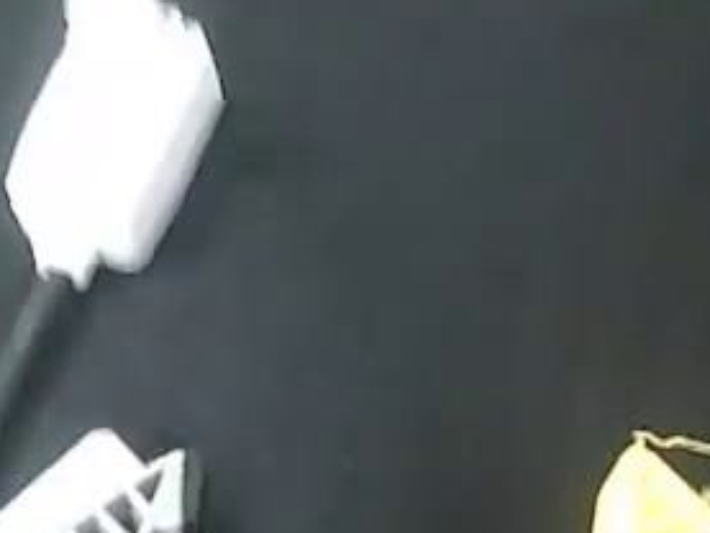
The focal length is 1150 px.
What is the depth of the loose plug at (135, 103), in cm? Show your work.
Physical size ≈ 3.9 cm
Opposite edges: (40, 91), (220, 114)
Size in the image = sqrt((220 - 40)^2 + (114 - 91)^2) = 181 px
Distance = focal length * physical size / size in the image = 1150 * 3.9 / 181 = 24.8 cm
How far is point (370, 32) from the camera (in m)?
0.26
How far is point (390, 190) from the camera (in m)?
0.24
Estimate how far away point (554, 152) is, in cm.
23.9
